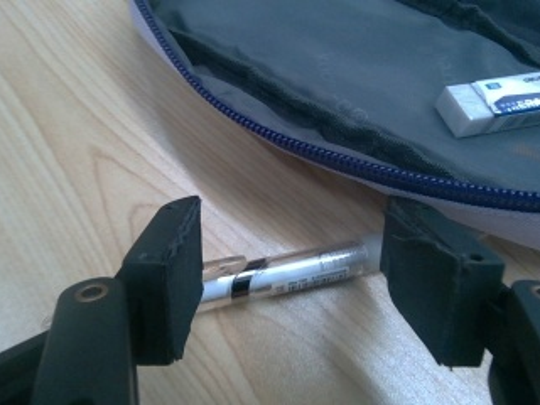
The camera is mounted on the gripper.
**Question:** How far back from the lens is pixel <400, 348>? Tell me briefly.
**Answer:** About 4.4 inches.

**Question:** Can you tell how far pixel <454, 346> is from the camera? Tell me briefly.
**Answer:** Close to 2.8 inches.

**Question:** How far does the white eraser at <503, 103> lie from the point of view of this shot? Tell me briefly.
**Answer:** Around 5.2 inches.

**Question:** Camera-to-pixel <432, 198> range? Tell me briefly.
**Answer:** The camera is 3.5 inches from pixel <432, 198>.

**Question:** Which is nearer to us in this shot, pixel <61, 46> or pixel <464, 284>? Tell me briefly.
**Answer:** The nearer one is pixel <464, 284>.

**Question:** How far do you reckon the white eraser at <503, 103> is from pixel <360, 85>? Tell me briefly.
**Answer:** About 2.0 inches, straight-line.

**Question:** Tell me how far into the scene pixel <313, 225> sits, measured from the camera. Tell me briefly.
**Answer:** Estimated at 5.0 inches.

